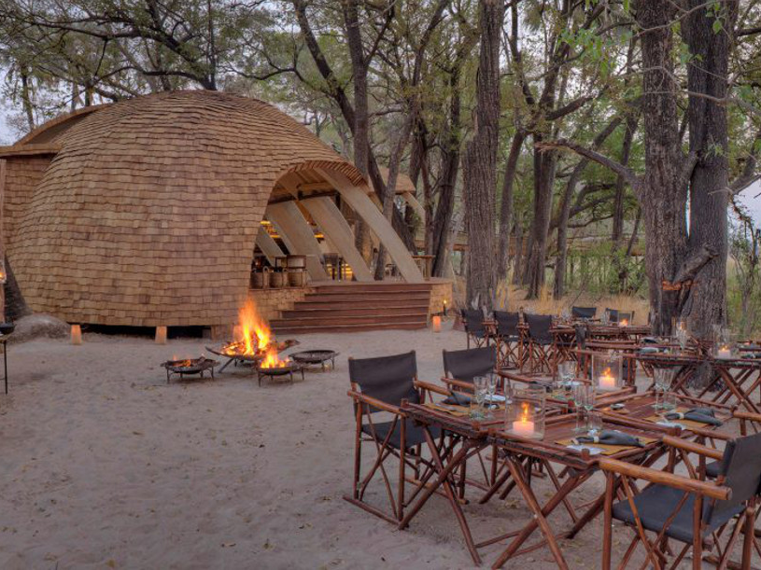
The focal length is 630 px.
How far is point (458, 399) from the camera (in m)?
4.04
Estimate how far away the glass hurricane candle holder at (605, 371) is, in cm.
432.4
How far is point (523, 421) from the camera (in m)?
3.35
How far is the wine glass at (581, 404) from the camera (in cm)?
363.3
